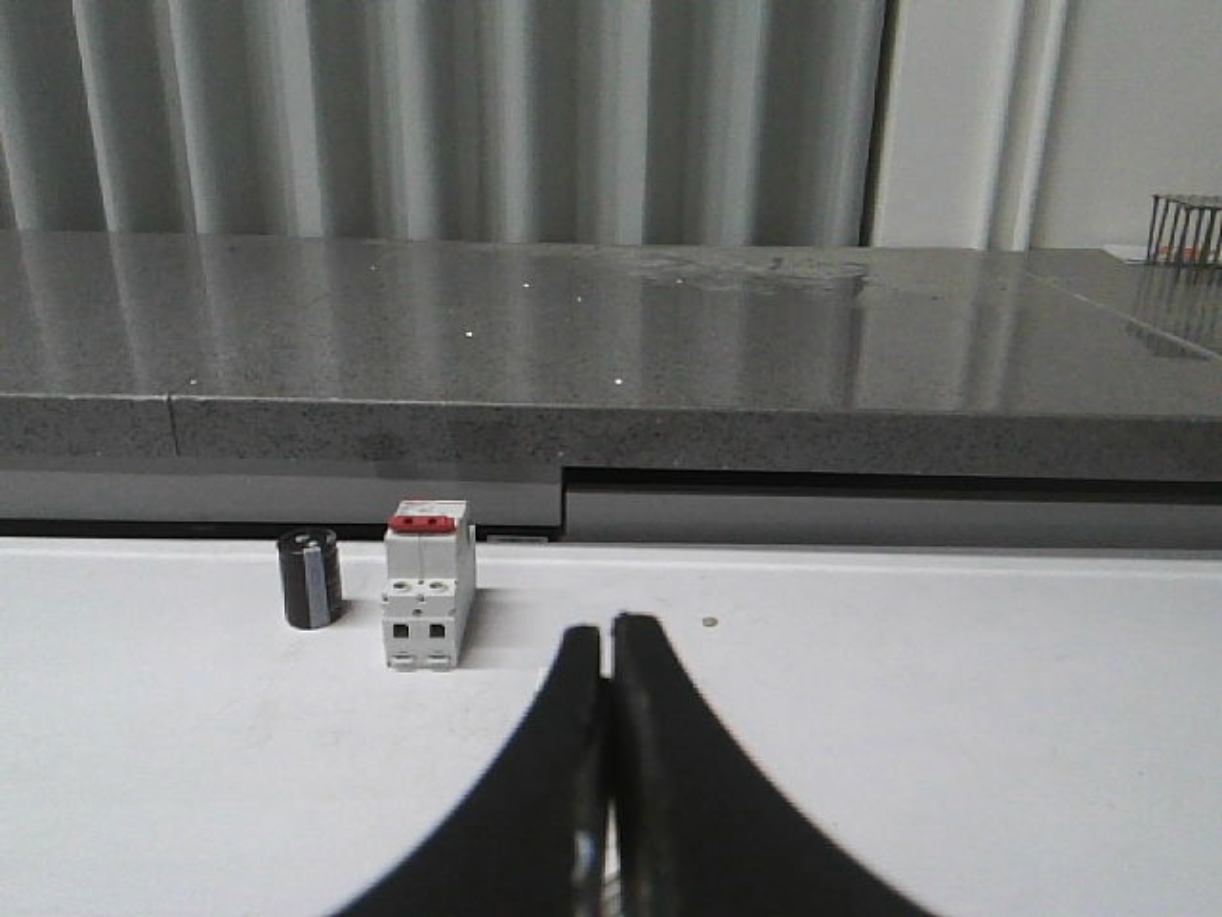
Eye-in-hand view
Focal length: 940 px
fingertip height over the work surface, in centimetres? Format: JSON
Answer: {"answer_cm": 20.2}
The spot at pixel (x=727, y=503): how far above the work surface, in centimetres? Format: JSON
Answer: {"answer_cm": 2.7}
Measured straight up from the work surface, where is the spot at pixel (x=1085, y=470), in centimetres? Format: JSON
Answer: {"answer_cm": 5.7}
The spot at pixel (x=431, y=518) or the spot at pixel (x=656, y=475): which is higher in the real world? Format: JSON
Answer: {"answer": "spot at pixel (x=431, y=518)"}
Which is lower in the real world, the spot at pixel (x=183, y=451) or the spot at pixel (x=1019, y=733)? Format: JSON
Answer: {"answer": "spot at pixel (x=1019, y=733)"}
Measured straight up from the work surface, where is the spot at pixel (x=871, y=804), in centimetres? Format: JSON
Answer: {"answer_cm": 0.0}
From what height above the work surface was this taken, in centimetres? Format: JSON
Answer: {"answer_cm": 27.4}
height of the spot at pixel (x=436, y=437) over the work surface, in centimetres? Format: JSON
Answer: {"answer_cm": 6.8}
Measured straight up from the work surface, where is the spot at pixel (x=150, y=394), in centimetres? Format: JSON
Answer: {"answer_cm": 9.0}
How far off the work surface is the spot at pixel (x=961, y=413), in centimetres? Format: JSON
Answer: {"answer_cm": 9.0}
